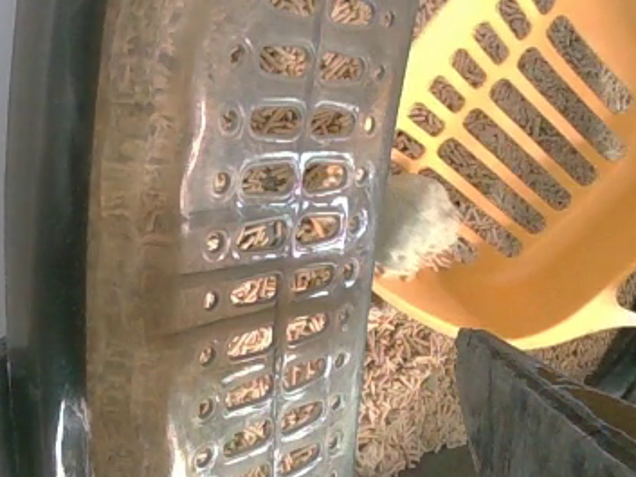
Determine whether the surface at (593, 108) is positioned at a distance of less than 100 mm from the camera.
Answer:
No
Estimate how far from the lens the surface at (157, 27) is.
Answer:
Roughly 90 mm
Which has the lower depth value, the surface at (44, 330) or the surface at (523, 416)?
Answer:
The surface at (44, 330)
